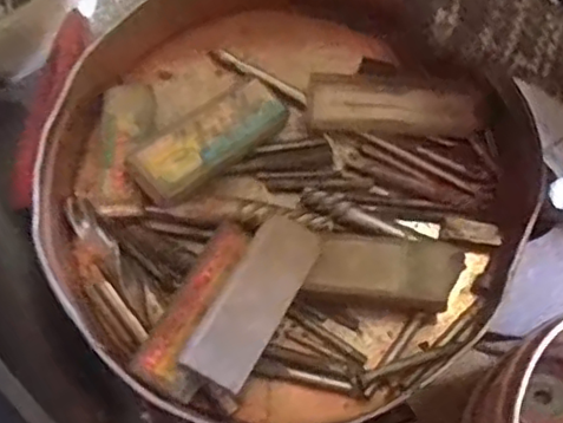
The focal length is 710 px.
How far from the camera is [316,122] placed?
1.117ft

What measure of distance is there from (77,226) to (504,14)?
198mm

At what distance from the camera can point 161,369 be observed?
0.287 metres

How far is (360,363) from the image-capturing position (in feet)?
1.022

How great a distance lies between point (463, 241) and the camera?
0.318m

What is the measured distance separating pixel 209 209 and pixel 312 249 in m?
0.055

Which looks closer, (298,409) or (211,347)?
(211,347)

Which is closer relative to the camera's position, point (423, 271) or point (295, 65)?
point (423, 271)

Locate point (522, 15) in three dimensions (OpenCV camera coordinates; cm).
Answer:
(8.2, -6.6, 24.7)

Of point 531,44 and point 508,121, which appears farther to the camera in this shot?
point 508,121

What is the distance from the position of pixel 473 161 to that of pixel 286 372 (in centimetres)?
12.9

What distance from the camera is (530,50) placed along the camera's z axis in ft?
0.815

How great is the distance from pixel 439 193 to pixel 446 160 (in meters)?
0.015

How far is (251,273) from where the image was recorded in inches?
11.48

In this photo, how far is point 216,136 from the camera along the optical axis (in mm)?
320

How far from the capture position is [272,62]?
1.151 ft

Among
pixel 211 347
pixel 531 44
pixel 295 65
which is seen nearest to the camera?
pixel 531 44

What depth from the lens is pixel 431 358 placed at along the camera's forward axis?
30.5cm

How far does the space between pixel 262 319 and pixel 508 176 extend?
131 mm

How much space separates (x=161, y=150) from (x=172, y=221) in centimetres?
3.4

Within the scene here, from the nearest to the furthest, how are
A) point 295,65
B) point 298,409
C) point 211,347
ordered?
1. point 211,347
2. point 298,409
3. point 295,65

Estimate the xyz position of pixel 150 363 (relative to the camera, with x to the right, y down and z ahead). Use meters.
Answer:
(-0.053, 0.062, 0.287)

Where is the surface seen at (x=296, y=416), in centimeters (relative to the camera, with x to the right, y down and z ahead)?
(0.7, 9.0, 30.7)
